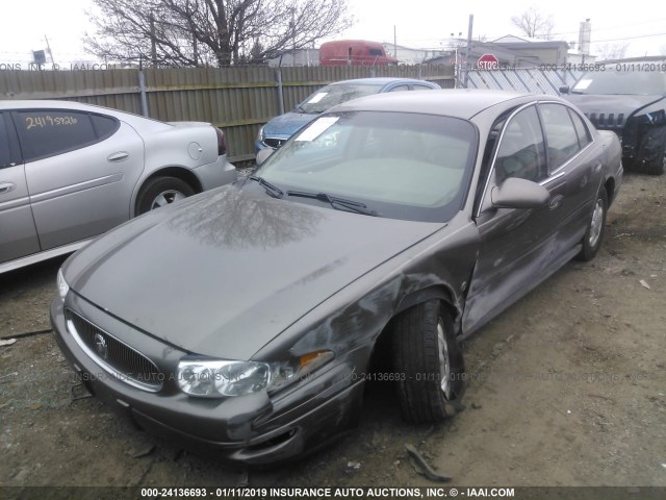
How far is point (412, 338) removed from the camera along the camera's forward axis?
262cm

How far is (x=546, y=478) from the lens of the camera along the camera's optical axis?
8.23 feet

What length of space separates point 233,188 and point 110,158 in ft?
5.84

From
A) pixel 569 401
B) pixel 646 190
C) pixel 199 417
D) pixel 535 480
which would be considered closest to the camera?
pixel 199 417

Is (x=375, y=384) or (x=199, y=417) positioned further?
(x=375, y=384)

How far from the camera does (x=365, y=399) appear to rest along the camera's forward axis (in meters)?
2.89

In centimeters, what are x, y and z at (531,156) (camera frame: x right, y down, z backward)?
(131, -62, -371)

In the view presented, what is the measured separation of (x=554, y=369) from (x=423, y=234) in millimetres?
1323

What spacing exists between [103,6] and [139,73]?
7375 millimetres

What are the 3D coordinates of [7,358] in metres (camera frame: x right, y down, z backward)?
(-2.04, 0.68, -3.53)

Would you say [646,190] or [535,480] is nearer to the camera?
[535,480]

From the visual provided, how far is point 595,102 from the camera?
28.8 ft

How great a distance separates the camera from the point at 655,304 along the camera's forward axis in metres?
4.26

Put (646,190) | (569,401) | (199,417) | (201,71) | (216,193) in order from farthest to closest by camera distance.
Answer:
1. (201,71)
2. (646,190)
3. (216,193)
4. (569,401)
5. (199,417)

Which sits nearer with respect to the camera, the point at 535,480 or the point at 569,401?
the point at 535,480

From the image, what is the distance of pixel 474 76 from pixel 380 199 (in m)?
15.1

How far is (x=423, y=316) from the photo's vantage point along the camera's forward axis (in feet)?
8.74

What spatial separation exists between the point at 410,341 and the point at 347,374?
1.40ft

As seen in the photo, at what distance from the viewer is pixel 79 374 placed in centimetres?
259

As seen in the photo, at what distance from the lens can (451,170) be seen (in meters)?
3.21

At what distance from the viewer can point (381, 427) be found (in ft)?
9.23

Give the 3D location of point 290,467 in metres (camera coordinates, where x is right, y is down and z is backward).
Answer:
(-0.19, 0.97, -2.51)

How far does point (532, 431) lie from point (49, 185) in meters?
3.92
